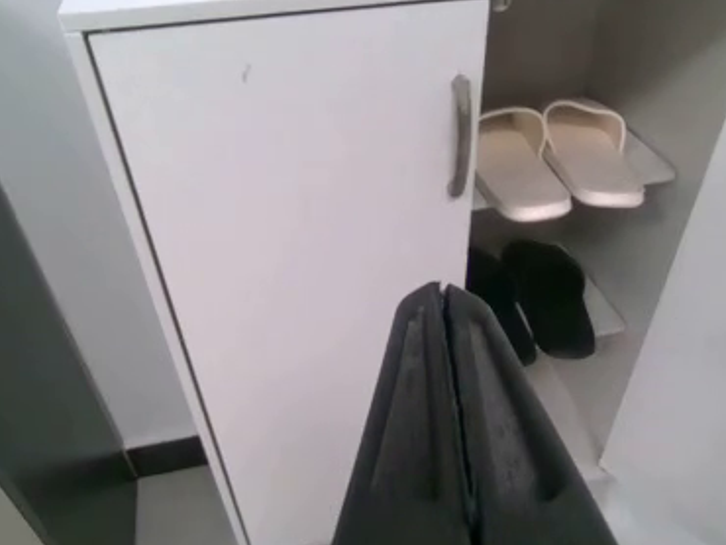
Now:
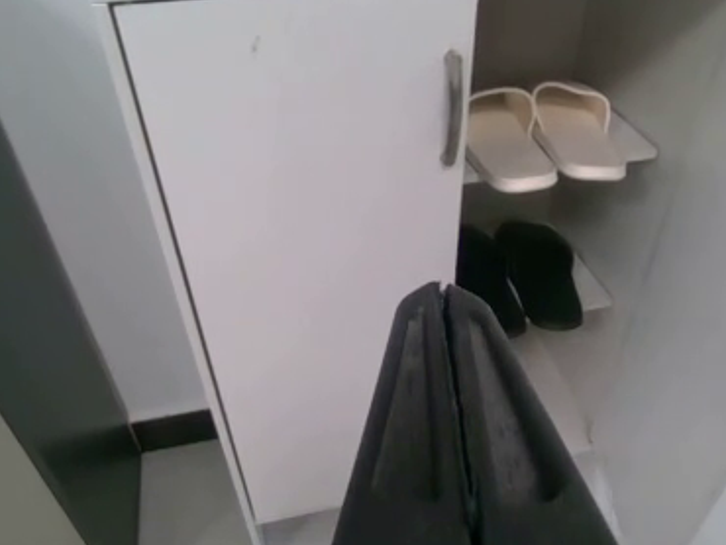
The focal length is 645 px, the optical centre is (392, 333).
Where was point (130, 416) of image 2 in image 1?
[125, 442]
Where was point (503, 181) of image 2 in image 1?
[514, 209]
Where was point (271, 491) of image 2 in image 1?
[267, 521]
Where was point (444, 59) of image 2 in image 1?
[452, 85]
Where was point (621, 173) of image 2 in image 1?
[638, 199]
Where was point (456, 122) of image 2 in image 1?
[464, 150]
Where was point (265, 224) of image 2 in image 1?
[260, 260]
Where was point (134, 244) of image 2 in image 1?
[125, 268]
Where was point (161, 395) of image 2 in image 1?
[159, 418]
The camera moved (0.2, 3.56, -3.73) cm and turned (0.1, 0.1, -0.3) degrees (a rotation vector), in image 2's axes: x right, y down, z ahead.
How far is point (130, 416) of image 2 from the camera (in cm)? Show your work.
In image 1: (125, 442)
Lens distortion: small
Corrected for the turn = (125, 442) rotated by (-0.1, -0.1, 0.3) degrees = (123, 442)
Shift in y = 442 − 416 = 26 px
Pixels from centre = 442 − 333 = 109 px
Depth = (focal length × move down − pixels from centre × move ahead) ÷ shift = (645 × 3.56 − 109 × (-3.73)) ÷ 26 = (2296.2 − (-406.57)) ÷ 26 = 2702.77 ÷ 26 = 104.0 cm
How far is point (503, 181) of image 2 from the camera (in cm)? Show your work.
In image 1: (514, 209)
Lens distortion: small
Corrected for the turn = (514, 209) rotated by (-0.1, -0.1, 0.3) degrees = (513, 211)
Shift in y = 211 − 181 = 30 px
Pixels from centre = 211 − 333 = -122 px
Depth = (focal length × move down − pixels from centre × move ahead) ÷ shift = (645 × 3.56 − (-122) × (-3.73)) ÷ 30 = (2296.2 − 455.06) ÷ 30 = 1841.14 ÷ 30 = 61.4 cm
